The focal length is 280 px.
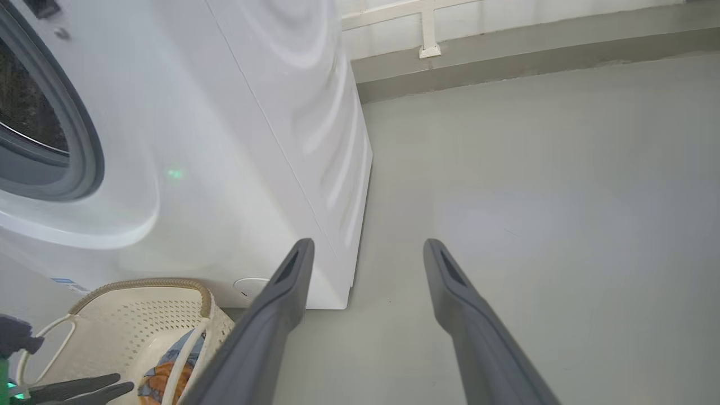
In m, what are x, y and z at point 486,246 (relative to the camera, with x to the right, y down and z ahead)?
(0.214, 0.075, 0.467)

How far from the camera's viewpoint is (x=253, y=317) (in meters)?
0.07

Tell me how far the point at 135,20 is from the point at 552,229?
1.861 feet

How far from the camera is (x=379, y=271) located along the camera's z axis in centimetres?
48.6

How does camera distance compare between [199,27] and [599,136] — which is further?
[599,136]

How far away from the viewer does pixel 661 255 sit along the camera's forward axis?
1.237ft

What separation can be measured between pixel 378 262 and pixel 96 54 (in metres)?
0.44

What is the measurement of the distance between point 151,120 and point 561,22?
1211 mm

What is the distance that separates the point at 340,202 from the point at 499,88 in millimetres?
707

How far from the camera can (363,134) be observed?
0.63 meters

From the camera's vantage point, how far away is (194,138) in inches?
8.50

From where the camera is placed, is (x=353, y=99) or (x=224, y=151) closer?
(x=224, y=151)

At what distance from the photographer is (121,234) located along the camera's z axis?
363 mm

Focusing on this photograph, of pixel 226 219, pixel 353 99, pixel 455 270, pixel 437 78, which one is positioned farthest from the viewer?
pixel 437 78

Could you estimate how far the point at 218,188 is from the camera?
0.26m

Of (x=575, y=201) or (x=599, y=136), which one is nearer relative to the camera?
(x=575, y=201)

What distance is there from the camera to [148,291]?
0.43 meters

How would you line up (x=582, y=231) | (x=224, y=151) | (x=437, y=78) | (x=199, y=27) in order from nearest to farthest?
(x=199, y=27) → (x=224, y=151) → (x=582, y=231) → (x=437, y=78)

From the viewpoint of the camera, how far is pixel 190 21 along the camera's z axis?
0.18 metres

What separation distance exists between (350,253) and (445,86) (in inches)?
27.52

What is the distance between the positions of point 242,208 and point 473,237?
0.39 m

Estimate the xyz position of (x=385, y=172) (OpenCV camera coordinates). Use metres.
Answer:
(0.061, -0.072, 0.677)

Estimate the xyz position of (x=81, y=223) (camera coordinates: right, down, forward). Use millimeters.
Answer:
(-389, 30, 367)
